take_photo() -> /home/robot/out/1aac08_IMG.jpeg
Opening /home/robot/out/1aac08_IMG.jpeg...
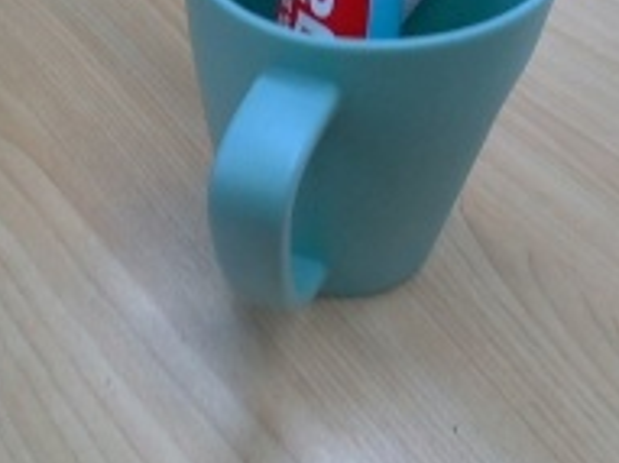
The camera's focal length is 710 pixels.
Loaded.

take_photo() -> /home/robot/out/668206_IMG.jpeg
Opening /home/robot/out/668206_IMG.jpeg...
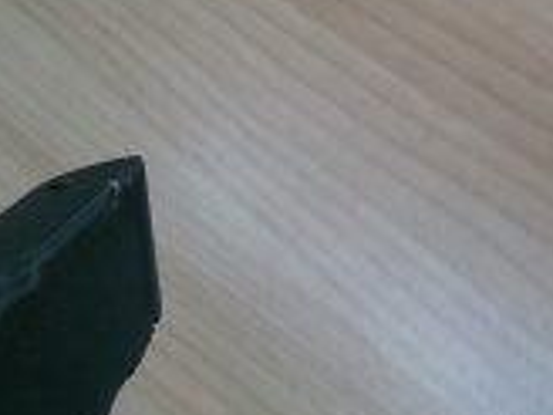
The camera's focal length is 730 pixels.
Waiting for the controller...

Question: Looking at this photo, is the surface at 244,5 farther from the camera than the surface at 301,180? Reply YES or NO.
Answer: YES.

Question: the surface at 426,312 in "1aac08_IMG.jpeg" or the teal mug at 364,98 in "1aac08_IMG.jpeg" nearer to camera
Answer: The teal mug at 364,98 in "1aac08_IMG.jpeg", by the look of it.

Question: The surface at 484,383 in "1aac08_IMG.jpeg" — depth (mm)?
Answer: Looks like 201 mm.

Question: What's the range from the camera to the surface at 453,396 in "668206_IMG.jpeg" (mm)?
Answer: That's 150 mm.

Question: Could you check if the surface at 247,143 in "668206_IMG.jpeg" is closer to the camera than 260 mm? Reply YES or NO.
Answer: YES.

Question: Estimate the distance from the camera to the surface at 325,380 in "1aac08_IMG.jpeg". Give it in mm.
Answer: The camera is 199 mm from the surface at 325,380 in "1aac08_IMG.jpeg".

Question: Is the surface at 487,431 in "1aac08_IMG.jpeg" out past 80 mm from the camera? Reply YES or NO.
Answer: YES.

